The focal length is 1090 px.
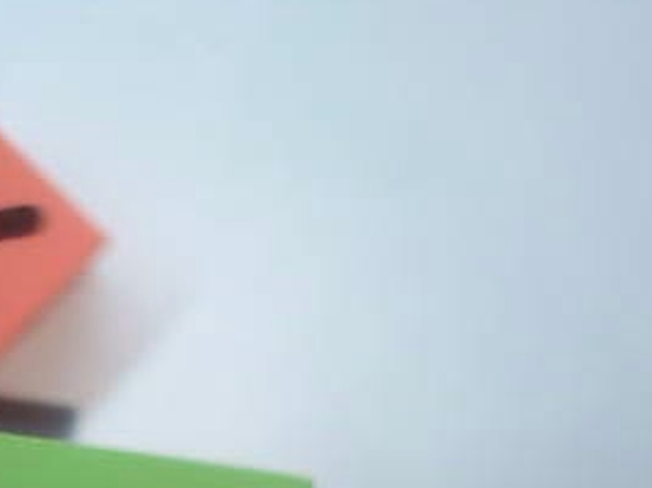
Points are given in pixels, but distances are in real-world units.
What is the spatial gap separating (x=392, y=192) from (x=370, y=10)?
0.047 meters

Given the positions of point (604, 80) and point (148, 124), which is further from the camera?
point (604, 80)

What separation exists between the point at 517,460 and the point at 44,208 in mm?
144

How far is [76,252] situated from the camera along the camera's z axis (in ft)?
0.704

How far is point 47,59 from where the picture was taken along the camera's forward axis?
267 millimetres

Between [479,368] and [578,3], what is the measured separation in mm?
99

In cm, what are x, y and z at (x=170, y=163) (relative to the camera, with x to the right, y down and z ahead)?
(-3.9, -2.0, 27.2)

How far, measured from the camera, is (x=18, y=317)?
210 millimetres

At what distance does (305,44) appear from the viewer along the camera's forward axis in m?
0.284

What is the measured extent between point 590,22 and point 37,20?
144 millimetres

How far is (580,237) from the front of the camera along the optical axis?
299 mm

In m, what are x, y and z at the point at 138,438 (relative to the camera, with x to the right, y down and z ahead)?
(-0.046, 0.048, 0.264)

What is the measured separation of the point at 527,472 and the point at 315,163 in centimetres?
9.7

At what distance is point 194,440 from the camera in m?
0.267

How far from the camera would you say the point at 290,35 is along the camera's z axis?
0.283 meters

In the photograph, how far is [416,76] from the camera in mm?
291

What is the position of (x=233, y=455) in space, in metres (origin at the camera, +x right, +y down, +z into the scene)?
(-0.023, 0.053, 0.269)

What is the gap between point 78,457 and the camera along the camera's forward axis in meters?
0.129

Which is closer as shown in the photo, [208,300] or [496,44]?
[208,300]

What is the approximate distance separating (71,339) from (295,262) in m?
0.060
